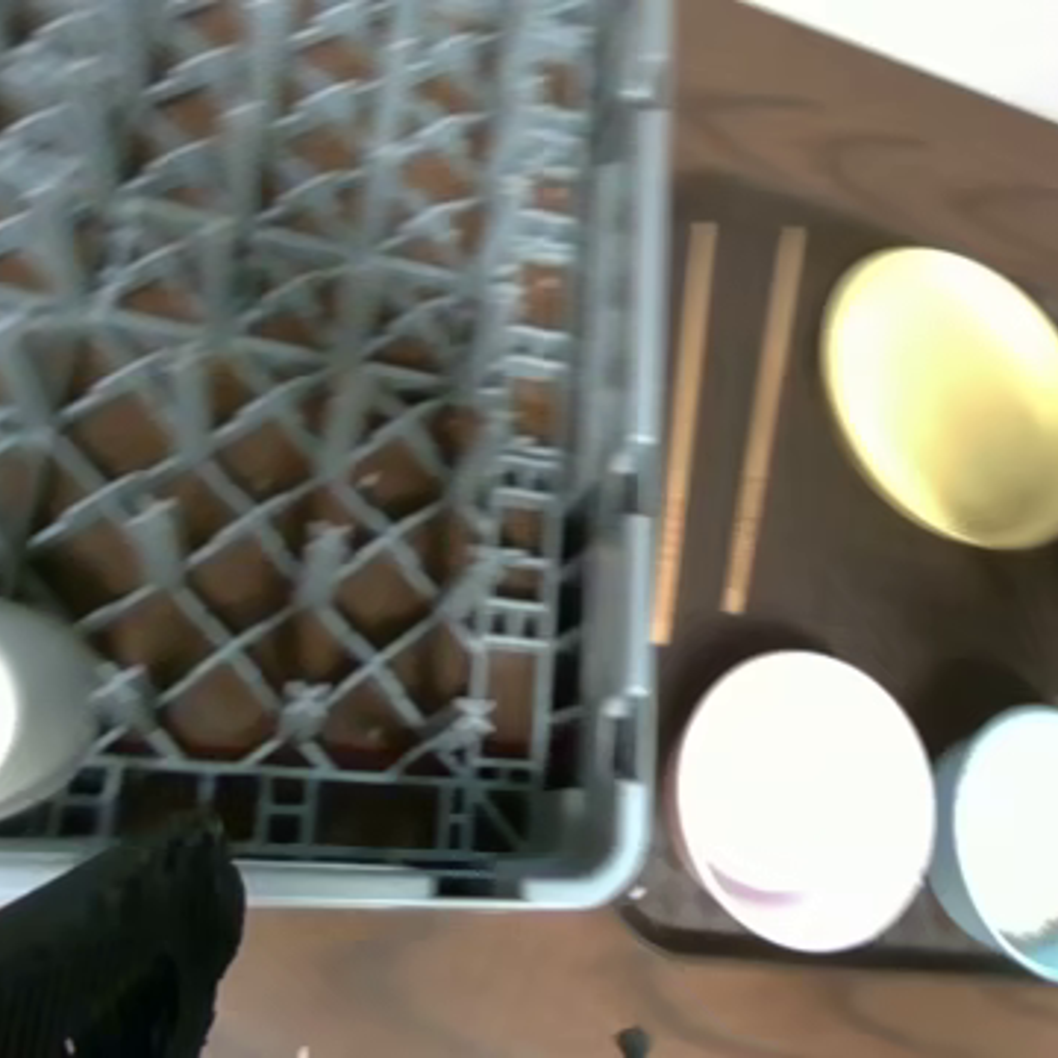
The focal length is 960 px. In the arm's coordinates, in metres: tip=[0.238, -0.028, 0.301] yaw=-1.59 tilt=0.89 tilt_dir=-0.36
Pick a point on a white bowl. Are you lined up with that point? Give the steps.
White bowl: pixel (797, 794)
Spot straight below the gripper: (360, 880)
Offset right in the picture ≈ 0.205 m
Offset up in the picture ≈ 0.042 m
Picture right, in the arm's axes = (cos(yaw), sin(yaw)) = (cos(-1.59), sin(-1.59)) = (-0.019, -1.000)
Picture up, in the arm's axes = (-sin(yaw), cos(yaw)) = (1.000, -0.019)
Move = offset right · picture right + offset up · picture up = 0.205 · (-0.019, -1.000) + 0.042 · (1.000, -0.019) = (0.038, -0.206) m
New position = tip + move = (0.238, -0.028) + (0.038, -0.206) = (0.276, -0.234) m
Length of the move = √(0.038² + (-0.206)²) = 0.209 m
Lined up (within 0.02 m)? 0.209 ≥ 0.02, so no
